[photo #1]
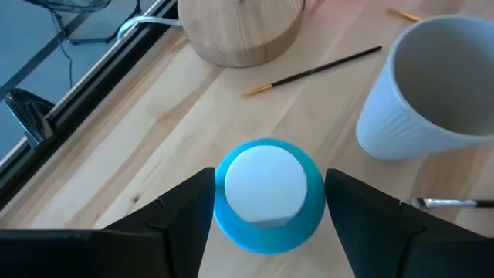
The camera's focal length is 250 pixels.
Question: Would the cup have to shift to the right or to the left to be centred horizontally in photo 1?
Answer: left

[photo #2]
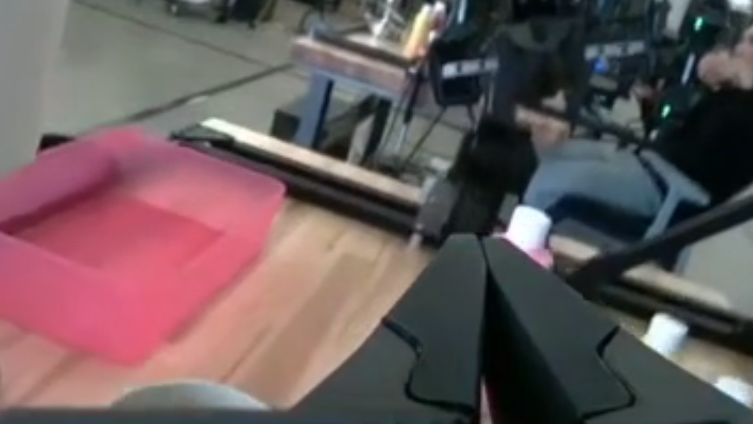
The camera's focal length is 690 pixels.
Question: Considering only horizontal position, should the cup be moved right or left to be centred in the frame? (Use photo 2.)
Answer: right

